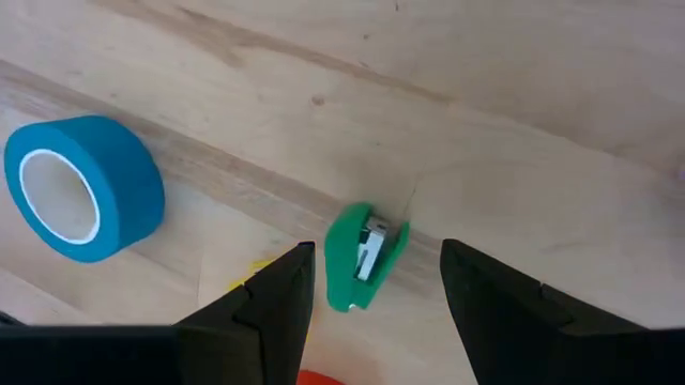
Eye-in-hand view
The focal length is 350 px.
Operator: How far forward along the approach axis does the small green stapler located at (364,257) sit relative to the gripper's fingertips?
Robot: around 0.8 centimetres
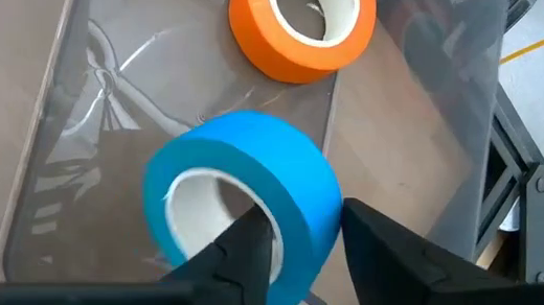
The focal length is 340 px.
Operator: How far forward along the approach axis does the orange tape located at (298,17) sit relative to the gripper's fingertips?
Robot: around 8.3 centimetres
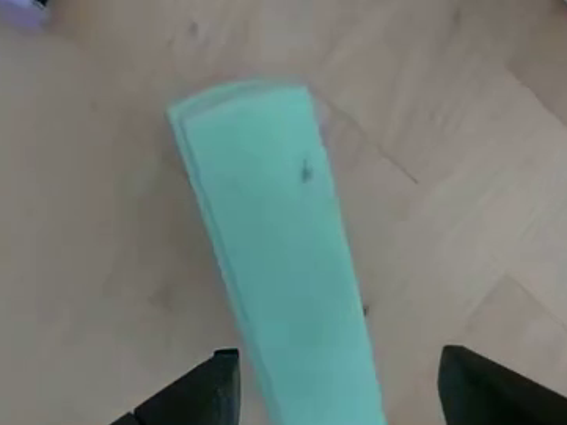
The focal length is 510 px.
Operator: How far forward along the approach axis does the mint-green stapler located at (280,278) sit relative to the gripper's fingertips?
Robot: around 1.6 centimetres
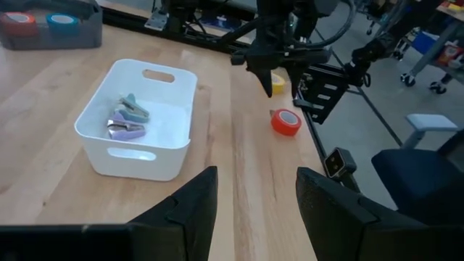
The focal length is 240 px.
Operator: How far forward along the approach axis does the red roll located at (286,121) sit relative to the gripper's fingertips?
Robot: around 38.0 centimetres
